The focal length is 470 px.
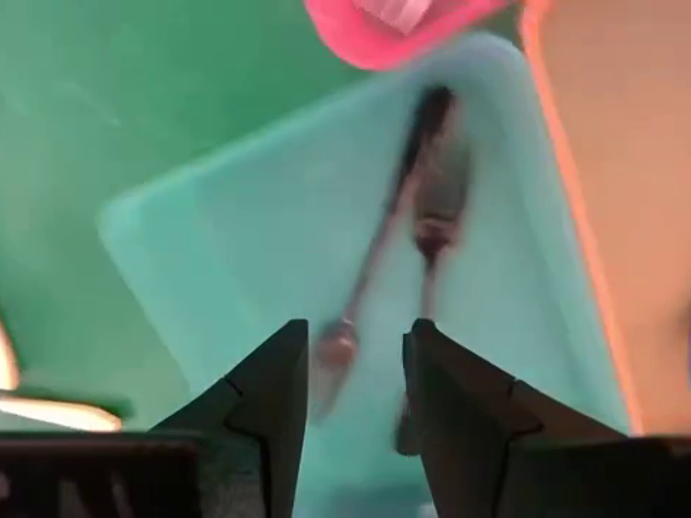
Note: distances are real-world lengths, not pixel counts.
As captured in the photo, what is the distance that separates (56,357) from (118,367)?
5.4cm

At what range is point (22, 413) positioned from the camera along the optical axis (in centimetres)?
36.8

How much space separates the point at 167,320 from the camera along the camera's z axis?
0.306m

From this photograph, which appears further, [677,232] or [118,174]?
[118,174]

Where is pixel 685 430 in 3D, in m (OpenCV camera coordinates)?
(0.189, 0.096, 0.272)

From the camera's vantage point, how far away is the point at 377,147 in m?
0.236

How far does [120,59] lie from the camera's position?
24.0 centimetres

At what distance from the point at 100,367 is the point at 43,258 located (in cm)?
9.1

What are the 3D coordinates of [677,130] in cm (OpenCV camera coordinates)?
(14.4, -5.6, 21.3)

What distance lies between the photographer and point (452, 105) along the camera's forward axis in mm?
223

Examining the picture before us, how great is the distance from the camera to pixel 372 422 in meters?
0.312

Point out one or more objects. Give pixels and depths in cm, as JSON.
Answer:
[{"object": "orange bin", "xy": [651, 173], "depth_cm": 22.2}]

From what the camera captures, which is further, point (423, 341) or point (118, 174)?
point (118, 174)

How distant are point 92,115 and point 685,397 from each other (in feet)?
1.195

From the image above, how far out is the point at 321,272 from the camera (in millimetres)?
272

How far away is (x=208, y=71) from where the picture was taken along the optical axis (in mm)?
235

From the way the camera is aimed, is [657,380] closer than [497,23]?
No

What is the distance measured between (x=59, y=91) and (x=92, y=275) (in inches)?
4.65
